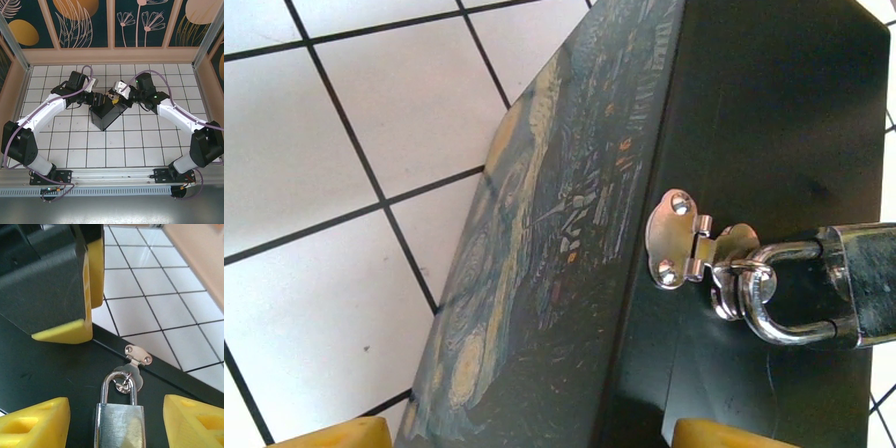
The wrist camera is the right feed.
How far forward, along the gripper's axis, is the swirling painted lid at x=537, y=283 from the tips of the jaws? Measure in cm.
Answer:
5.0 centimetres
